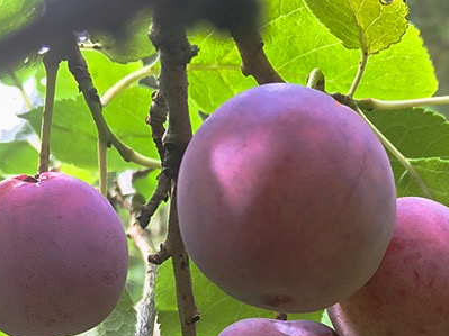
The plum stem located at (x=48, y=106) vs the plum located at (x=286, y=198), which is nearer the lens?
Of the two, the plum stem located at (x=48, y=106) and the plum located at (x=286, y=198), the one nearest the camera is the plum.

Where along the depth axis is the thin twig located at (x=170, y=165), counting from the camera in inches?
The z-distance from the camera to the thin twig located at (x=170, y=165) is 9.1 inches.

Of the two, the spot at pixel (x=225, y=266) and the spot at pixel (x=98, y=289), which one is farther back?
Measured from the camera, the farther of the spot at pixel (x=225, y=266) and the spot at pixel (x=98, y=289) is the spot at pixel (x=98, y=289).

